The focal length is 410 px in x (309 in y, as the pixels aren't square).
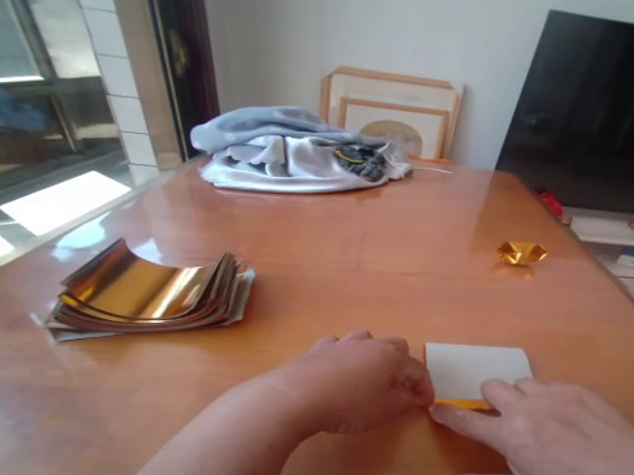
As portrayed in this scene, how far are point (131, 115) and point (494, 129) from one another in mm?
1140

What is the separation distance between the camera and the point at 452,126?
149.4 cm

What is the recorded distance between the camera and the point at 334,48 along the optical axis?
1.54m

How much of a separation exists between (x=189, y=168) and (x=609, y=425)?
57.52 inches

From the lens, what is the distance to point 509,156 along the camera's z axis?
6743 mm

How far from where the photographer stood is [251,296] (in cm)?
49.9

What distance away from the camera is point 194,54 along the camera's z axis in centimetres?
135.9

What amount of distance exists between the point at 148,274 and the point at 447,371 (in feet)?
1.09

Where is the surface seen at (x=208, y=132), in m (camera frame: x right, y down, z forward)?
(-0.214, -0.294, 1.008)

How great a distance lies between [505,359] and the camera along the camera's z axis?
0.37 m

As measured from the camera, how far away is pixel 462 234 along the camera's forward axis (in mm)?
689

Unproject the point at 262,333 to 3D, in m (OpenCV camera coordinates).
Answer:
(-0.052, 0.129, 0.433)

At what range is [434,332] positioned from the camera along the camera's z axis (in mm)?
422

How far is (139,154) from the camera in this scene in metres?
1.60

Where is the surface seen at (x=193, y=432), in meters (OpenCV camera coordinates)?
(-0.062, 0.134, 0.224)

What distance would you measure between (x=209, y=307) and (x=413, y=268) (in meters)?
0.28

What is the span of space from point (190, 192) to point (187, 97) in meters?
0.37
